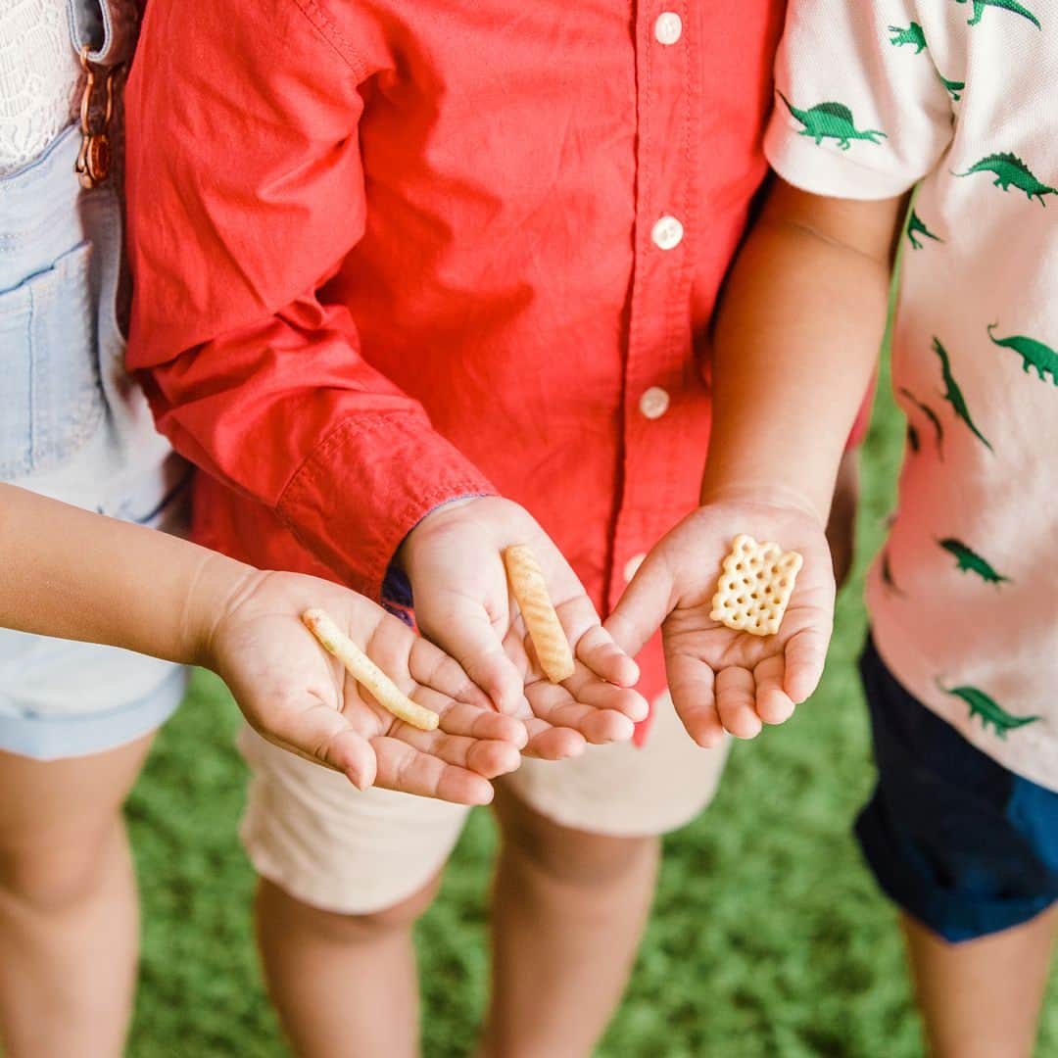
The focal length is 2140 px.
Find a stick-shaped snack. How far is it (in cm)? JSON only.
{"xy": [367, 672], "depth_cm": 78.1}
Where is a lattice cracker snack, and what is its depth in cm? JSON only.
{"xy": [755, 586], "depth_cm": 79.8}
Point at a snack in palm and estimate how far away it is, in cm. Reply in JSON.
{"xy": [539, 612], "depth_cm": 79.5}
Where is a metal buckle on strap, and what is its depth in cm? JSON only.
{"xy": [95, 120], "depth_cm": 83.7}
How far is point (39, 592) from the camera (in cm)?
80.4
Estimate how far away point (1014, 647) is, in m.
0.89
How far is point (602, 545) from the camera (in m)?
0.92
